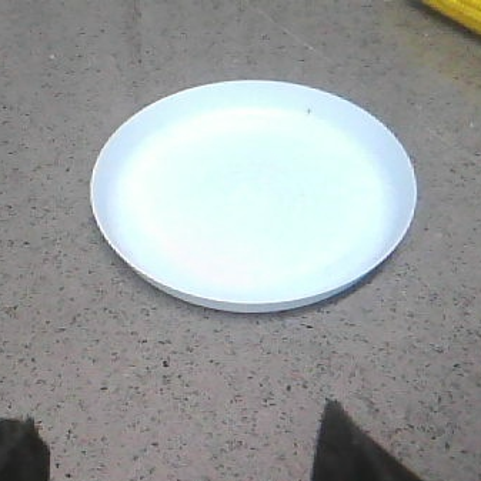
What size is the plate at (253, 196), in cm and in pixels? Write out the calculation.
Actual size ≈ 18.2 cm
Edges: (92, 196), (416, 196)
Size in the image = 416 - 92 = 324 px
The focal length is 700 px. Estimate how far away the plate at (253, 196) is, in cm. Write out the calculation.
Depth = focal length * actual size / size in the image = 700 * 18.2 / 324 = 39.3 cm
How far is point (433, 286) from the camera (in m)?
0.374
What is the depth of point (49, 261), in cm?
39.6
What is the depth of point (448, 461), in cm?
31.4
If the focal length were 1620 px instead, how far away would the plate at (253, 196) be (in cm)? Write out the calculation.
Depth = focal length * actual size / size in the image = 1620 * 18.2 / 324 = 91.0 cm
